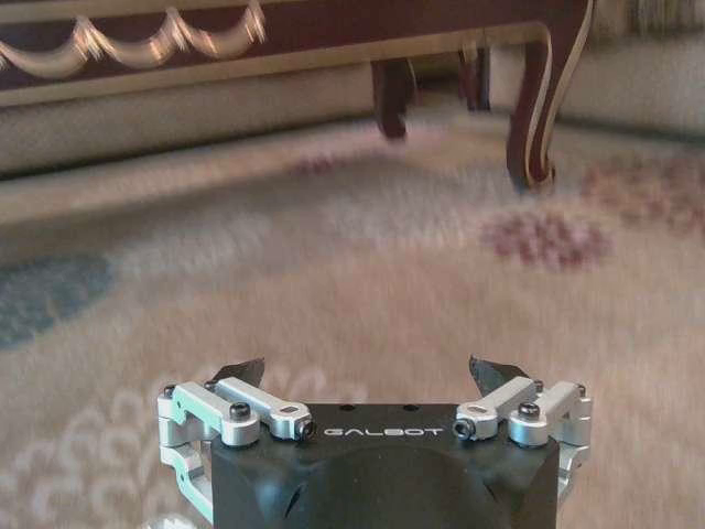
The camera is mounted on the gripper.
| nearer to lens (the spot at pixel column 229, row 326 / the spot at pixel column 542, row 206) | The spot at pixel column 229, row 326 |
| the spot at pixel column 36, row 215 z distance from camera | 1.193 m |
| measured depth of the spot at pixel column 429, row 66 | 2.780 m |
